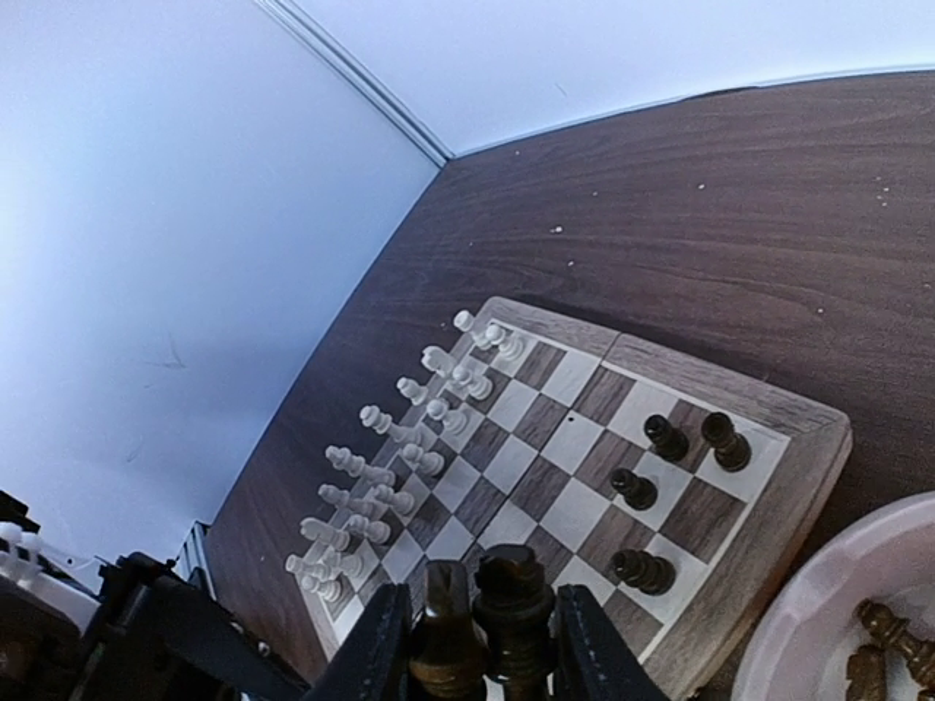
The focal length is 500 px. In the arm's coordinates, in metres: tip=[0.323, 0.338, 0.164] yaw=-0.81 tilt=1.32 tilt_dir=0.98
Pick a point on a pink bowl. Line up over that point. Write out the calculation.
Pink bowl: pixel (881, 561)
Going straight down, the gripper lands at: (690, 659)
Gap right in the image ≈ 0.082 m
Gap up in the image ≈ 0.005 m
Image right, in the arm's axes = (cos(yaw), sin(yaw)) = (cos(-0.81), sin(-0.81)) = (0.689, -0.724)
Image up, in the arm's axes = (-sin(yaw), cos(yaw)) = (0.724, 0.689)
Move = gap right * image right + gap up * image up = 0.082 * (0.689, -0.724) + 0.005 * (0.724, 0.689) = (0.060, -0.056) m
Target = tip + move = (0.323, 0.338) + (0.060, -0.056) = (0.383, 0.282) m
Length of the move = sqrt(0.060^2 + (-0.056)^2) = 0.082 m
Already lined up (within 0.02 m)? 0.082 >= 0.02, so no
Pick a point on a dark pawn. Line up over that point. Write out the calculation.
Dark pawn: pixel (732, 449)
Going straight down, the gripper lands at: (690, 659)
Gap right in the image ≈ 0.043 m
Gap up in the image ≈ 0.075 m
Image right, in the arm's axes = (cos(yaw), sin(yaw)) = (cos(-0.81), sin(-0.81)) = (0.689, -0.724)
Image up, in the arm's axes = (-sin(yaw), cos(yaw)) = (0.724, 0.689)
Move = gap right * image right + gap up * image up = 0.043 * (0.689, -0.724) + 0.075 * (0.724, 0.689) = (0.084, 0.021) m
Target = tip + move = (0.323, 0.338) + (0.084, 0.021) = (0.407, 0.359) m
Length of the move = sqrt(0.084^2 + 0.021^2) = 0.087 m
Already lined up (within 0.02 m)? 0.087 >= 0.02, so no
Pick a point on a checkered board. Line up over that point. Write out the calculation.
Checkered board: pixel (523, 478)
Going straight down, the gripper lands at: (690, 659)
Gap right in the image ≈ -0.070 m
Gap up in the image ≈ 0.118 m
Image right, in the arm's axes = (cos(yaw), sin(yaw)) = (cos(-0.81), sin(-0.81)) = (0.689, -0.724)
Image up, in the arm's axes = (-sin(yaw), cos(yaw)) = (0.724, 0.689)
Move = gap right * image right + gap up * image up = -0.070 * (0.689, -0.724) + 0.118 * (0.724, 0.689) = (0.037, 0.132) m
Target = tip + move = (0.323, 0.338) + (0.037, 0.132) = (0.360, 0.470) m
Length of the move = sqrt(0.037^2 + 0.132^2) = 0.137 m
Already lined up (within 0.02 m)? 0.137 >= 0.02, so no
